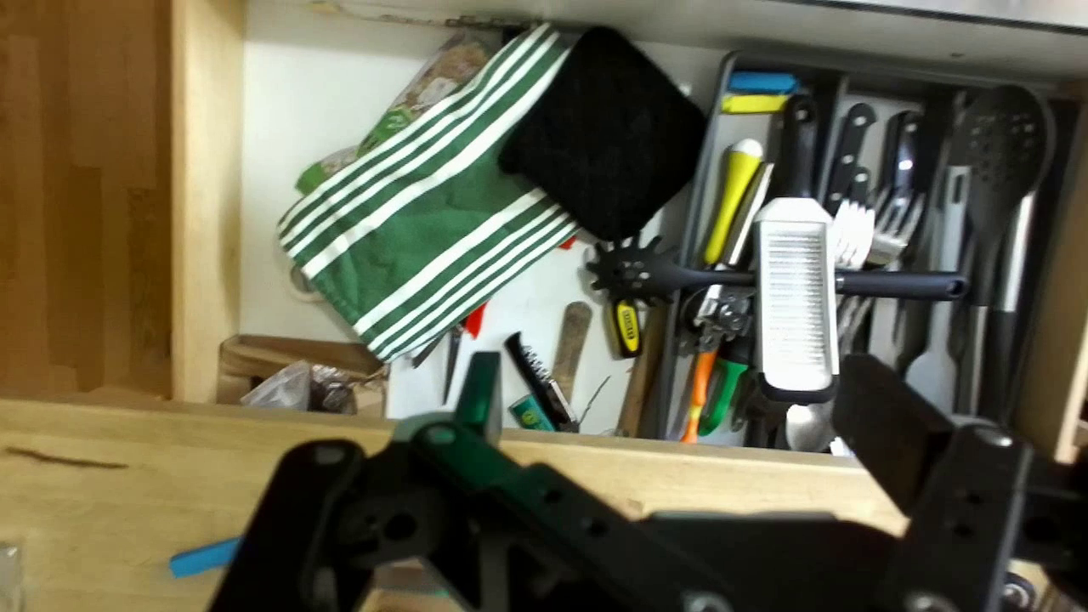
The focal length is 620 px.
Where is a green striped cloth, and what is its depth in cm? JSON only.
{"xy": [421, 228], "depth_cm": 53.5}
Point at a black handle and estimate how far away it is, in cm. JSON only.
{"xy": [908, 286], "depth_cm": 55.2}
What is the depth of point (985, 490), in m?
0.094
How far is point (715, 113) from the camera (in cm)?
53.3
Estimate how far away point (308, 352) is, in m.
0.589
